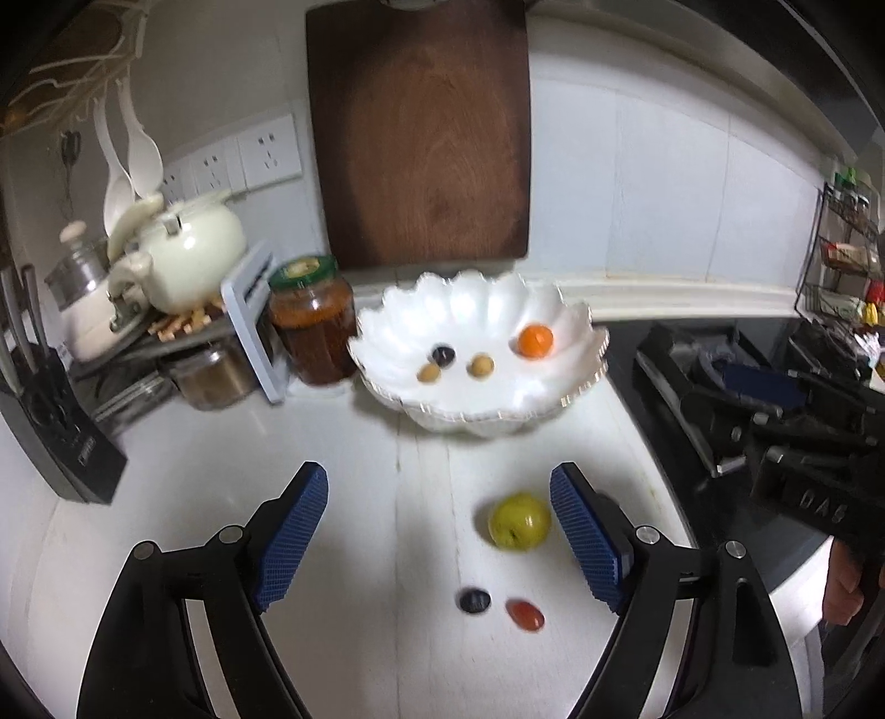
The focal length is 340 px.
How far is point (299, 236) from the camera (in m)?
0.429
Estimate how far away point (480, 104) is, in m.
0.307
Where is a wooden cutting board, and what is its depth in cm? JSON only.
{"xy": [419, 100], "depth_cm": 30.3}
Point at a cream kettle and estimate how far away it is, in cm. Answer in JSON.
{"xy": [192, 243], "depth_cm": 28.2}
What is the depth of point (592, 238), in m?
0.456
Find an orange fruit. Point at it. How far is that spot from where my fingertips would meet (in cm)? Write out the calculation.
Where the fingertips would meet: at (438, 464), depth ≈ 13.1 cm
Orange fruit: at (536, 340), depth ≈ 39.4 cm
Forward = object depth - fingertip depth = 39.4 - 13.1 = 26.3 cm
Right of the fingertips ≈ 11.7 cm
Down from the fingertips ≈ -7.6 cm
Distance = √(forward² + right² + down²) = √(26.3² + 11.7² + (-7.6)²) = 29.8 cm
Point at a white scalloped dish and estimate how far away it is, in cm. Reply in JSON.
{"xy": [471, 313], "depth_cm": 47.8}
